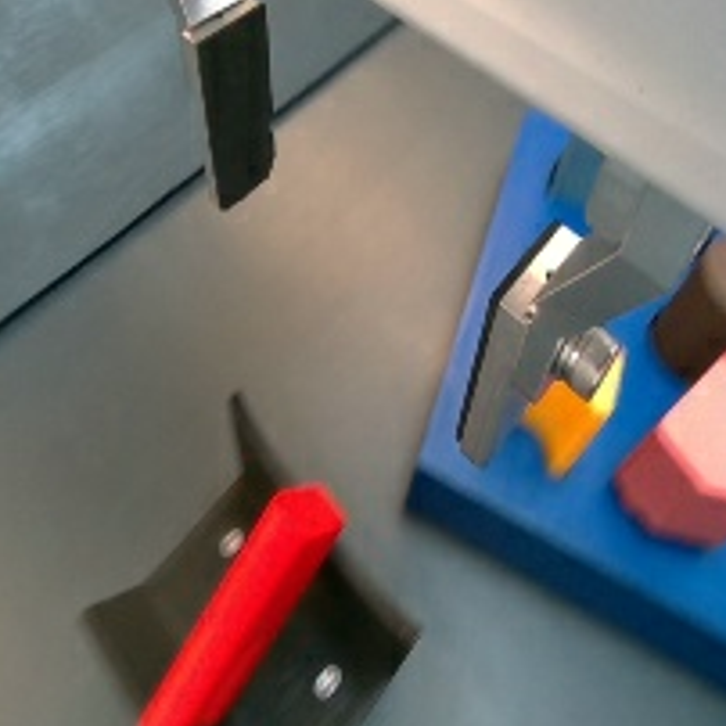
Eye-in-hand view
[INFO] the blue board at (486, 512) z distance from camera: 0.292 metres.
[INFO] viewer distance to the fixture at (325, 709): 0.276 metres.
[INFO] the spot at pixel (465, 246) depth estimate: 0.417 metres.
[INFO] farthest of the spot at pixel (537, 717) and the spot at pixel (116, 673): The spot at pixel (537, 717).
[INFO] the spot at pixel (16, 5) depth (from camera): 0.345 metres.
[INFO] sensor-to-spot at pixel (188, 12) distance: 0.136 metres.
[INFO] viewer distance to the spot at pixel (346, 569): 0.255 metres.
